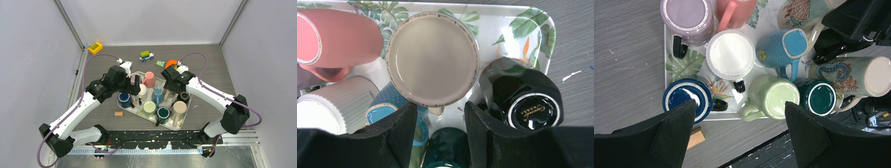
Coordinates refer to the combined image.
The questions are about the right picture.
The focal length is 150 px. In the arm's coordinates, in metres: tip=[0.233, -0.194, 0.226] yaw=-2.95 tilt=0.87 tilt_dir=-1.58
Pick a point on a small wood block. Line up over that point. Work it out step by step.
Small wood block: pixel (696, 137)
Spot straight below the gripper: (720, 90)
Gap right in the picture ≈ -0.055 m
Gap up in the picture ≈ -0.100 m
Picture right, in the arm's axes = (cos(yaw), sin(yaw)) = (cos(-2.95), sin(-2.95)) = (-0.982, -0.190)
Picture up, in the arm's axes = (-sin(yaw), cos(yaw)) = (0.190, -0.982)
Move = gap right * picture right + gap up * picture up = -0.055 * (-0.982, -0.190) + (-0.100) * (0.190, -0.982) = (0.035, 0.109) m
Target = tip + move = (0.233, -0.194) + (0.035, 0.109) = (0.268, -0.085) m
Distance to move = sqrt(0.035^2 + 0.109^2) = 0.114 m
Already lined up (within 0.02 m)? 0.114 >= 0.02, so no
